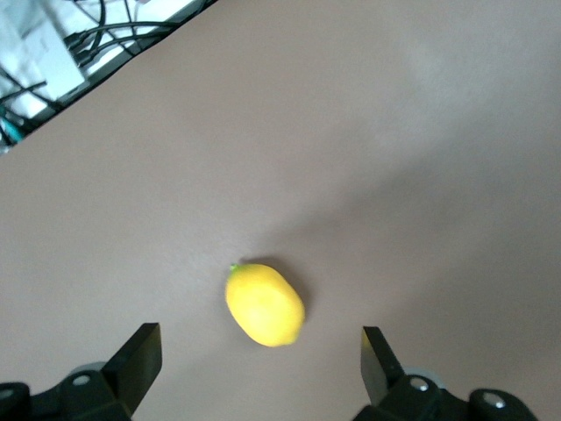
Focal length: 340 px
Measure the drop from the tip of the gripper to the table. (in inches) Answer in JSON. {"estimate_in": 7.9}
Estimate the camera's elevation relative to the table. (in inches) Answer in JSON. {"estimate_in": 14.3}
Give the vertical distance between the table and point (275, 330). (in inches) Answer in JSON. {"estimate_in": 2.1}
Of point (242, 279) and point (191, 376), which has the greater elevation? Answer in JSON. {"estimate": "point (242, 279)"}
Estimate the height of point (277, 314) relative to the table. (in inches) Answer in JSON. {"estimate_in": 2.1}
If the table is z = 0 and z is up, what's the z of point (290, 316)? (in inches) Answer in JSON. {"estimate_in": 1.9}
